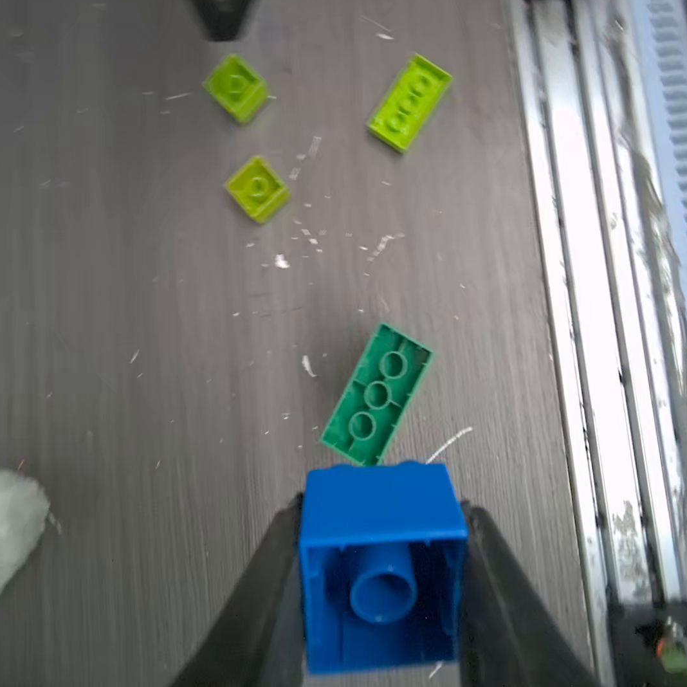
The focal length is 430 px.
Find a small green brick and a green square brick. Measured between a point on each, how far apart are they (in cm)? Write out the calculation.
Small green brick: at (421, 85), depth ≈ 32.8 cm
Green square brick: at (237, 85), depth ≈ 32.6 cm
Difference in the image plane ≈ 14.0 cm
Depth difference = 32.8 − 32.6 = 0.2 cm
Straight-line distance = √(difference in the image plane² + depth difference²) = √(14.0² + 0.2²) = 14.0 cm
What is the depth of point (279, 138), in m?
0.338
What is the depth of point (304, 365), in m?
0.317
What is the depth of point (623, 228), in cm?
31.4
